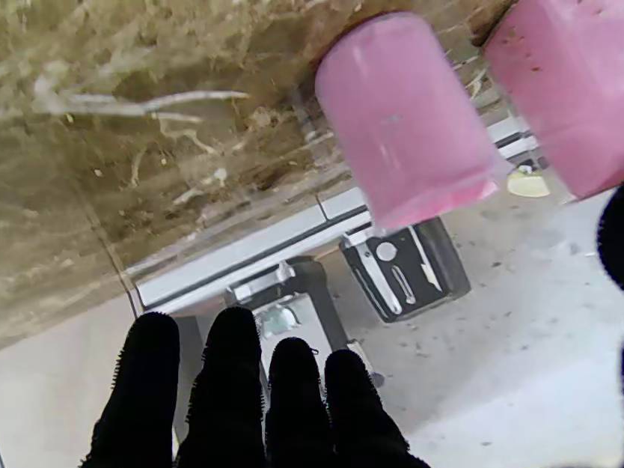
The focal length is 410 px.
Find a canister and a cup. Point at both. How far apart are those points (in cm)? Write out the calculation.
Canister: pixel (589, 89), depth ≈ 19.2 cm
Cup: pixel (405, 120), depth ≈ 16.9 cm
Difference in the image plane ≈ 9.6 cm
Depth difference = 19.2 - 16.9 = 2.3 cm
Straight-line distance = sqrt(difference in the image plane^2 + depth difference^2) = sqrt(9.6^2 + 2.3^2) = 9.9 cm
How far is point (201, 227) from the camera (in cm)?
34.3
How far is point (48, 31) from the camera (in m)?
0.113
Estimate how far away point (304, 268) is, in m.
0.455
